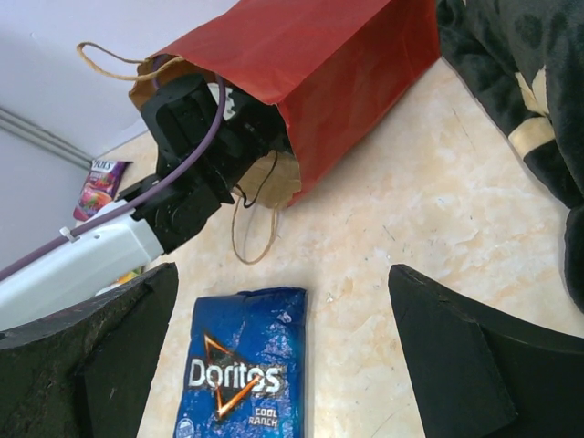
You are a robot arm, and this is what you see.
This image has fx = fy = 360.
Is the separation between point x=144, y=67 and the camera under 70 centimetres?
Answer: Yes.
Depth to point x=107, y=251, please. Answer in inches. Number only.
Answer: 12.9
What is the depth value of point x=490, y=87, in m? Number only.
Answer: 0.385
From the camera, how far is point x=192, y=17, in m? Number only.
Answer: 0.608
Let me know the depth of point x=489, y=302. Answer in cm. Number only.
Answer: 32.7
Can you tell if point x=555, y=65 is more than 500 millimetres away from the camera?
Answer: No.
